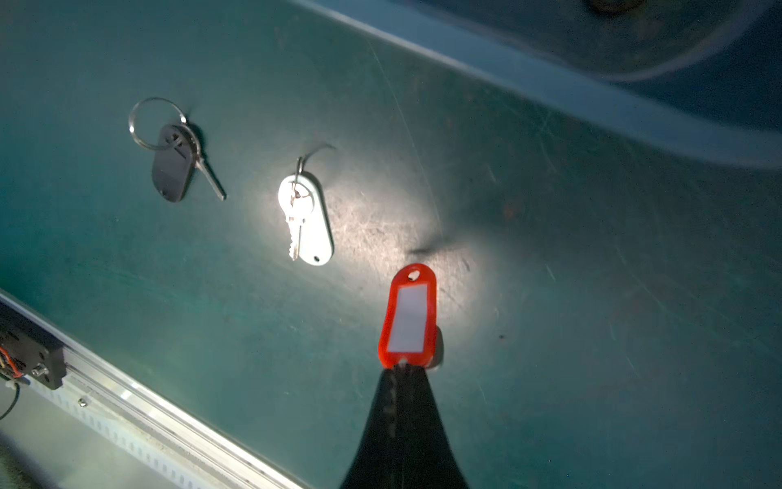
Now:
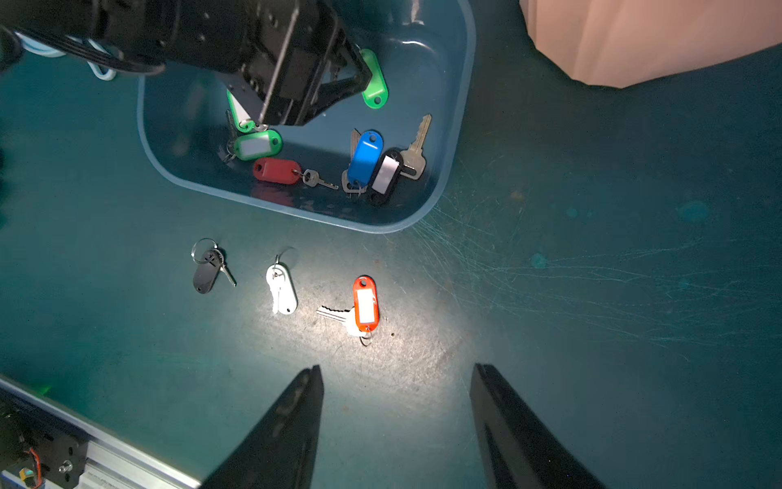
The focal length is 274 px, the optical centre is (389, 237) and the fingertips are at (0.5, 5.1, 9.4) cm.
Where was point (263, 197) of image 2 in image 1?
out of view
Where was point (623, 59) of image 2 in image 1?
out of view
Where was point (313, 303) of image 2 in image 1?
[362, 256]
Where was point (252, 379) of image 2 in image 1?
[261, 336]
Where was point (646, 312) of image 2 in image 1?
out of view
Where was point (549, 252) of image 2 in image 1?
out of view
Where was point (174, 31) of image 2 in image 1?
out of view
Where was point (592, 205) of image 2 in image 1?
out of view
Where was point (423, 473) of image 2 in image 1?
out of view
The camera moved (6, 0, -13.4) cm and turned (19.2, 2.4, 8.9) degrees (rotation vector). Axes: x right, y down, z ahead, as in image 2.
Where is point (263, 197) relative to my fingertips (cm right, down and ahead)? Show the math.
In image 1: out of view, so can't triangulate
Estimated depth ≈ 21.2 cm
Right of the camera ≈ -9.7 cm
Down from the camera ≈ -2.9 cm
From the fingertips = (right, down, depth) - fingertips = (-9.7, -2.9, 21.2) - (0.5, 5.1, 9.4) = (-10.2, -8.0, 11.8) cm
Would closing now pinch that exact spot? no
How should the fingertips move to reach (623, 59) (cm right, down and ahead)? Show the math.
In image 1: out of view, so can't triangulate
Estimated depth ≈ 16.5 cm
Right of the camera ≈ 14.2 cm
Down from the camera ≈ -10.0 cm
From the fingertips = (right, down, depth) - fingertips = (14.2, -10.0, 16.5) - (0.5, 5.1, 9.4) = (13.7, -15.1, 7.1) cm
Would closing now pinch that exact spot? no
